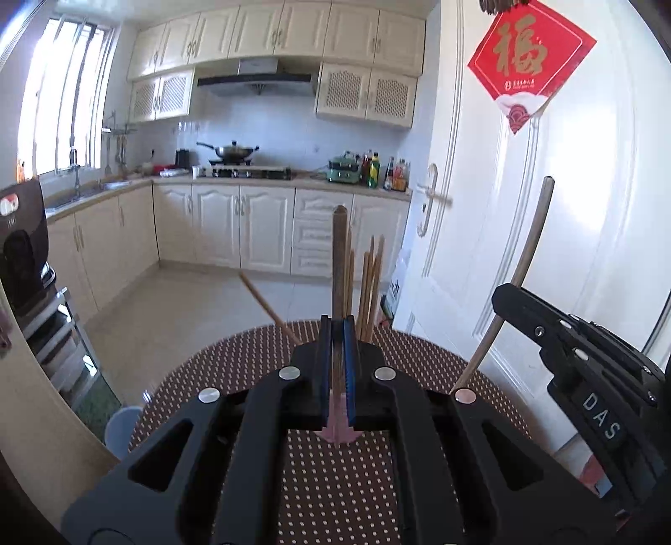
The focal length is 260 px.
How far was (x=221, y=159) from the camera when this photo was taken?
181.3 centimetres

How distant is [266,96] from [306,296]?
165.8cm

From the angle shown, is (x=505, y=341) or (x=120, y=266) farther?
(x=120, y=266)

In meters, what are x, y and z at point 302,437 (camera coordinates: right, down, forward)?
(-0.042, 0.217, 0.258)

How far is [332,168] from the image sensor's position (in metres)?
1.764

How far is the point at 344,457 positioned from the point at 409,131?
2023 millimetres

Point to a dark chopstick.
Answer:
(339, 260)

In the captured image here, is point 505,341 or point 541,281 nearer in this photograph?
point 541,281

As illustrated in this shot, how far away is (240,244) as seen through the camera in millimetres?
1796

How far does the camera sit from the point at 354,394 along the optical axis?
7.0cm

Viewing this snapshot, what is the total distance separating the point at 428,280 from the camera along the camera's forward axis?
784mm

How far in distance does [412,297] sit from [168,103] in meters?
2.288

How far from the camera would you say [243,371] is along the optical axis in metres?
0.344

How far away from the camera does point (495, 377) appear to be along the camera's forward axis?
44.3 centimetres

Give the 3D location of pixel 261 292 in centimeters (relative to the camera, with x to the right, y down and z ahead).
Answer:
(-52.9, 23.3, 175.0)

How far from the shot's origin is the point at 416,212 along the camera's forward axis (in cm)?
158.2

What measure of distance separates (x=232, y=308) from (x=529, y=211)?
1.594m

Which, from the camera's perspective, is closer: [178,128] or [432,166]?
[432,166]
